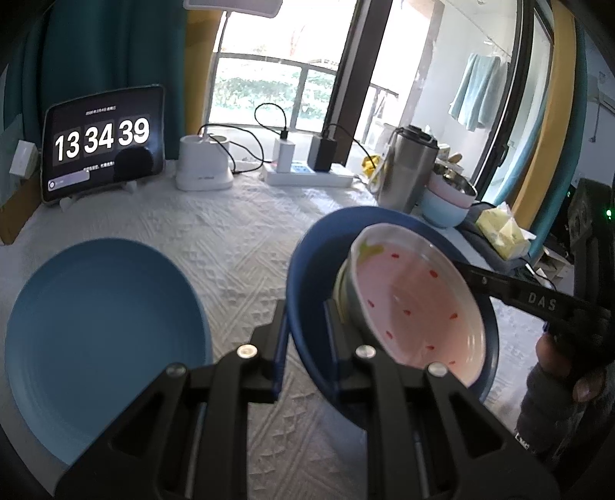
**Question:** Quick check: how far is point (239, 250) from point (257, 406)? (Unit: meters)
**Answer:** about 0.172 m

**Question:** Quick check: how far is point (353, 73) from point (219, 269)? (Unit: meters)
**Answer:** about 0.547 m

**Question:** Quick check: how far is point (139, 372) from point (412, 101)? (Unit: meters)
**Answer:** about 2.548 m

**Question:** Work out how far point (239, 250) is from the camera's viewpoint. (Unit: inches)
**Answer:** about 10.4 in

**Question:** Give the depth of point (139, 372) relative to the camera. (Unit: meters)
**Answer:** about 0.124 m

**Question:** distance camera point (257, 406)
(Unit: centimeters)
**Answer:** about 13.9 cm

